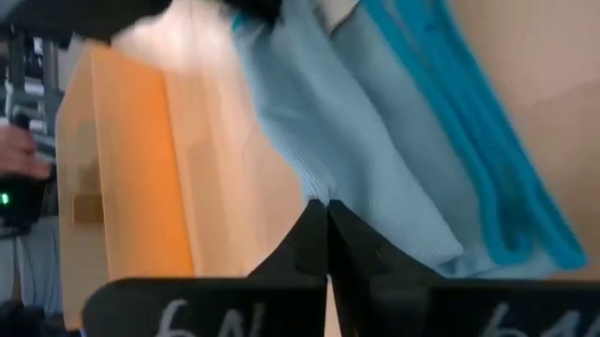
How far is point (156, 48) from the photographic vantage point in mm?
369

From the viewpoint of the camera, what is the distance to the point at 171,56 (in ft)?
1.11

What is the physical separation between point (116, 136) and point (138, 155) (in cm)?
2.4

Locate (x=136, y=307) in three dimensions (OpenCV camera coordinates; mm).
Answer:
(-20, 16, 36)

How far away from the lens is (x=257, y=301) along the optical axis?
0.118 feet

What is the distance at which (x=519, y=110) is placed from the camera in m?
0.12

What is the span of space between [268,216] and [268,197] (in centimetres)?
1.3

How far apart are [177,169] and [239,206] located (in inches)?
4.03

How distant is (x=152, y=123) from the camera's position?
11.98 inches

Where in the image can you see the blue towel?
(319,191)

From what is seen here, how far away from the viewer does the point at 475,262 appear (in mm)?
116

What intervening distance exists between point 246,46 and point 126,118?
0.528 ft

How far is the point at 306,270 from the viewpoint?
61mm

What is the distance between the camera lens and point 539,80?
0.11 meters

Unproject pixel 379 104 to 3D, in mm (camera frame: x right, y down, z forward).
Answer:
(37, -31, 147)

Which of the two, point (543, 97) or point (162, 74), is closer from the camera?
point (543, 97)

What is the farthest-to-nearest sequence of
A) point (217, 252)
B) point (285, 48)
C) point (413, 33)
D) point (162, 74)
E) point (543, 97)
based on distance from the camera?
point (162, 74) → point (217, 252) → point (285, 48) → point (413, 33) → point (543, 97)

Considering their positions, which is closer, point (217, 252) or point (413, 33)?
point (413, 33)
